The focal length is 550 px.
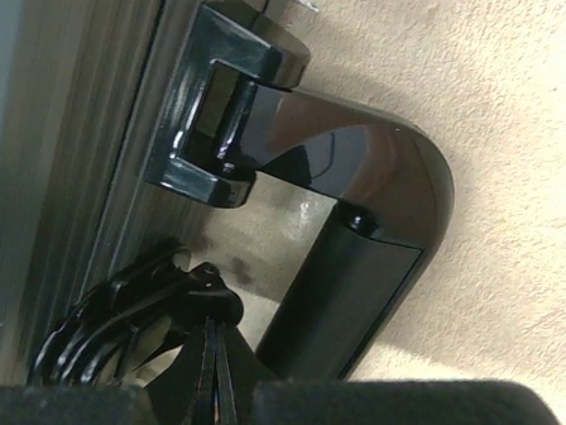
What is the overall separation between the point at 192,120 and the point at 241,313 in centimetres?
6.8

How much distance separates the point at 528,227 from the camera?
0.435ft

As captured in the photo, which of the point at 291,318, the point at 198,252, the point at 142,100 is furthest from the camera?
the point at 198,252

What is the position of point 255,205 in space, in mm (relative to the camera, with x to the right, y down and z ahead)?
(-8, -2, 159)

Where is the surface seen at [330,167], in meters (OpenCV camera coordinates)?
(0.009, -0.009, 0.112)

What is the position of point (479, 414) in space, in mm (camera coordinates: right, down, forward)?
(12, 12, 35)

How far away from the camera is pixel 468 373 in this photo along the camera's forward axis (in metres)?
0.151

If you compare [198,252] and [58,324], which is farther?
[198,252]

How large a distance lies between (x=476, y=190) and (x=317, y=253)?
1.58 inches

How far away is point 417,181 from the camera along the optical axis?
0.389 feet

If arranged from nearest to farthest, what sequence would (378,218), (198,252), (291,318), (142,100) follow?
1. (142,100)
2. (378,218)
3. (291,318)
4. (198,252)

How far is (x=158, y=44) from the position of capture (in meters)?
0.089

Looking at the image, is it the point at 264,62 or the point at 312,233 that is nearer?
the point at 264,62

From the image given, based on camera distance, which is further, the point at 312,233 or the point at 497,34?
the point at 312,233

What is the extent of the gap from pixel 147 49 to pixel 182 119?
0.017 metres

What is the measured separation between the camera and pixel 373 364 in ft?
0.528

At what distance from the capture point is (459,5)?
0.123 meters

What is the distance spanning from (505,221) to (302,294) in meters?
0.051

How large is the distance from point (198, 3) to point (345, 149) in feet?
0.132

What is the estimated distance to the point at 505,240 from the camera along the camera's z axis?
0.445 feet

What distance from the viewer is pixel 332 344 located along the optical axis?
13.9cm

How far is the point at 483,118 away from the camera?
5.06 inches

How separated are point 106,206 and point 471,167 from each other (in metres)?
0.084
